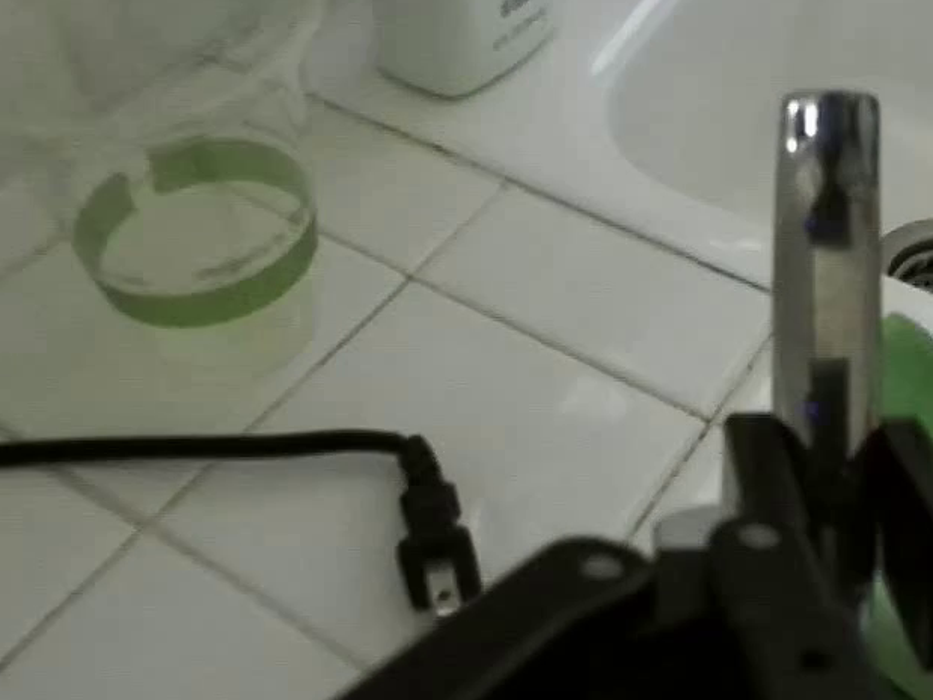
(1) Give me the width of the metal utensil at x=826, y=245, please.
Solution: 1.6 centimeters
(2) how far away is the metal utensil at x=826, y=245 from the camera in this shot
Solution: 16.3 centimeters
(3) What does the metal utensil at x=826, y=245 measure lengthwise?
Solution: 5.5 centimeters
